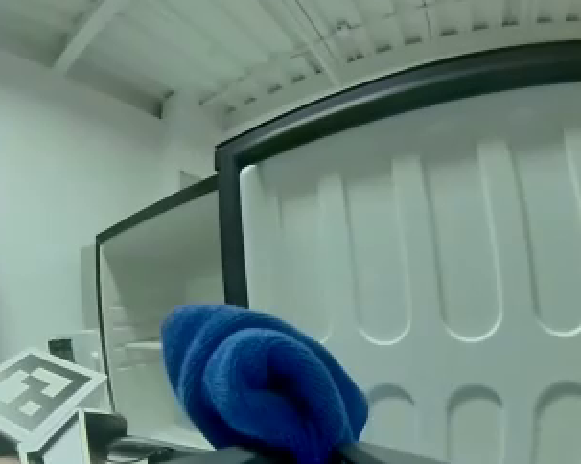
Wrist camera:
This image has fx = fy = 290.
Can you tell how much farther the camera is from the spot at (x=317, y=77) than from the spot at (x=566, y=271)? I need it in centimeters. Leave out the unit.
228.6
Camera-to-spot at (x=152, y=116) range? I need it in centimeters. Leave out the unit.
241.9
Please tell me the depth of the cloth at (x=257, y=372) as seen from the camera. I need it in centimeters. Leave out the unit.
7.1
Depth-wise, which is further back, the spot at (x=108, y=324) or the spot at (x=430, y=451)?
spot at (x=108, y=324)
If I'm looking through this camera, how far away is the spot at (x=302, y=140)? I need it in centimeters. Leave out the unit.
24.8
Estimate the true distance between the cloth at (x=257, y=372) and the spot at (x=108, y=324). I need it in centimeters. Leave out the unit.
56.0
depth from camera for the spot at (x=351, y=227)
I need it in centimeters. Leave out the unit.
21.6
